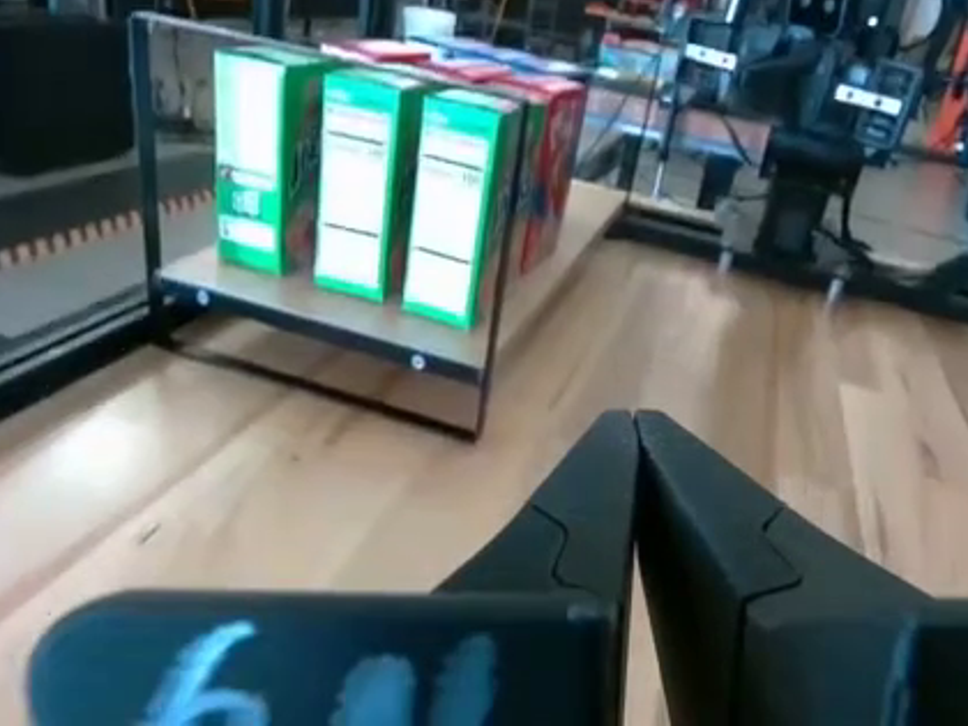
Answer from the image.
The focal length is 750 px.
> Work out which of the green box at pixel (369, 100) and the red box at pixel (563, 93) is closer to the camera.
That's the green box.
> Guess the length of the green box at pixel (369, 100).
Looks like 122 millimeters.
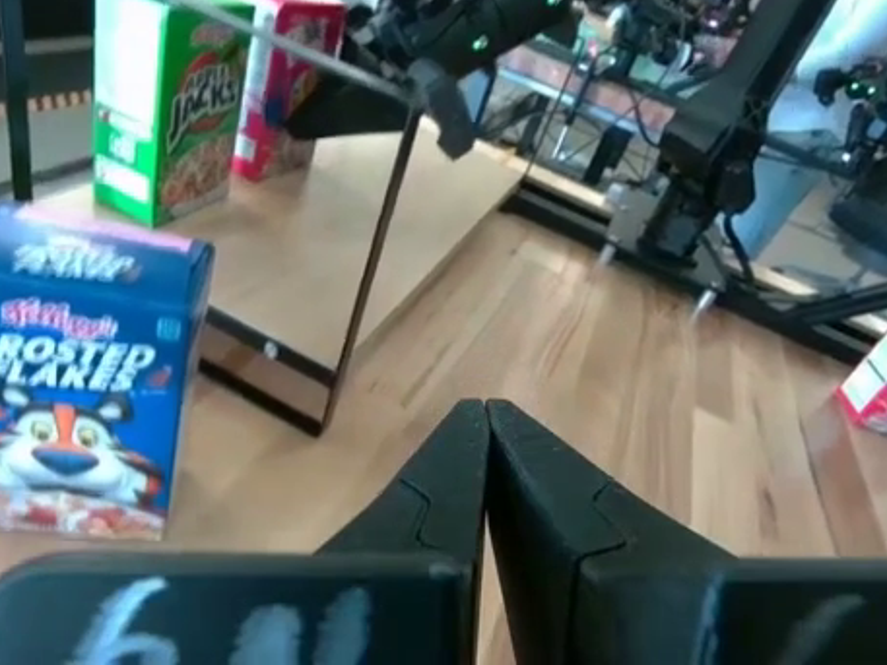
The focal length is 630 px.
> Work out which of the green cereal box at pixel (167, 55) and the blue cereal box at pixel (68, 293) is closer to the camera.
That's the blue cereal box.
> Guess the length of the green cereal box at pixel (167, 55).
Looks like 114 millimeters.
